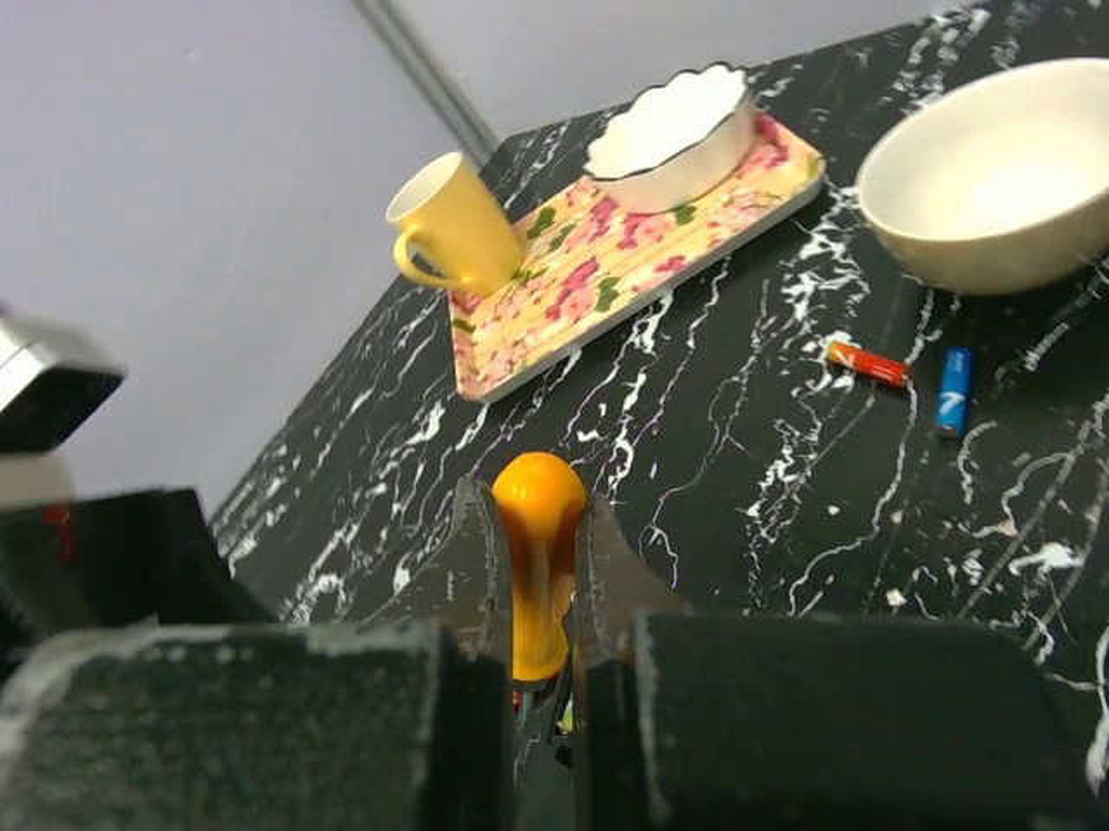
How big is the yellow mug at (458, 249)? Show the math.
Real size ≈ 11.8 cm
Edge pixels: (410, 180), (489, 295)
Size in the image = √((489 − 410)² + (295 − 180)²) = 140 px
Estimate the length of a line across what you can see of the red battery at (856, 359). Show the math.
Real size ≈ 4.4 cm
Edge pixels: (826, 348), (909, 379)
Size in the image = √((909 − 826)² + (379 − 348)²) = 89 px
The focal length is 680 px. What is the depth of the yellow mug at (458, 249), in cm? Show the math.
Depth = focal length × real size / size in the image = 680 × 11.8 / 140 = 57.3 cm
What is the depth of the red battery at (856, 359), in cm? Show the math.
Depth = focal length × real size / size in the image = 680 × 4.4 / 89 = 33.6 cm
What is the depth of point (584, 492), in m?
0.129
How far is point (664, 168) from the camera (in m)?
0.477
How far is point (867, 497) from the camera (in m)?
0.296
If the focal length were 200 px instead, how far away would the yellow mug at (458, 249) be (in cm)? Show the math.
Depth = focal length × real size / size in the image = 200 × 11.8 / 140 = 16.9 cm
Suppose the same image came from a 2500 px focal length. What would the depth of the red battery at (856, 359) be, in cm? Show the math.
Depth = focal length × real size / size in the image = 2500 × 4.4 / 89 = 123.6 cm
